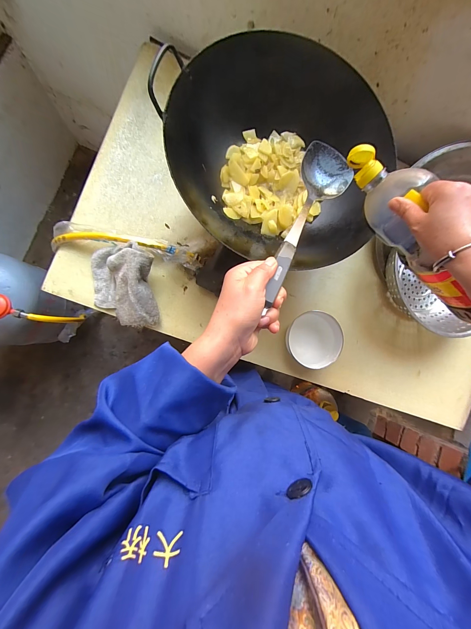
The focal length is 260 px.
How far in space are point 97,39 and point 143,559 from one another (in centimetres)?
117.4

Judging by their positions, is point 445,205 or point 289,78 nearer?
point 445,205

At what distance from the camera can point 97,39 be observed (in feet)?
2.457

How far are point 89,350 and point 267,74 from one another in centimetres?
125.4

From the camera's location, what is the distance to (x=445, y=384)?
720 mm

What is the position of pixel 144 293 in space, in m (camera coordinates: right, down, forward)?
(-0.204, -0.047, 0.577)

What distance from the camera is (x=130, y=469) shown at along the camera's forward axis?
0.743 feet

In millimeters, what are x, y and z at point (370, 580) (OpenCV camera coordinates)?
(75, 148, 143)

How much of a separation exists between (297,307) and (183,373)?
0.489 m

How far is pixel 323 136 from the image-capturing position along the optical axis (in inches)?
22.74

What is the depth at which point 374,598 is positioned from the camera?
0.443 ft

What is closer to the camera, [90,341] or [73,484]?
[73,484]

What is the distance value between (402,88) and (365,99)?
19.7cm

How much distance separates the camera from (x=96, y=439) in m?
0.263

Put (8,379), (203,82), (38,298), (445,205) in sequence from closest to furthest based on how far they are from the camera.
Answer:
(445,205)
(203,82)
(38,298)
(8,379)

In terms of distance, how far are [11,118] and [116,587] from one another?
1.360 meters

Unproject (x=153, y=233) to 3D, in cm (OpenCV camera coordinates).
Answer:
(-20.4, -20.3, 64.2)

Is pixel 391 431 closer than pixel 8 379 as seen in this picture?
No

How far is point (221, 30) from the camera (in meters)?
0.609

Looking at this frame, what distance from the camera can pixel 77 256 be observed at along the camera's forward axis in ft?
2.000

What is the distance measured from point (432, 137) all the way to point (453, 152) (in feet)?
0.262

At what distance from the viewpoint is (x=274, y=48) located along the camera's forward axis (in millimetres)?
485

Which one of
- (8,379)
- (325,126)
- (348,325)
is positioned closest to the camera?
(325,126)
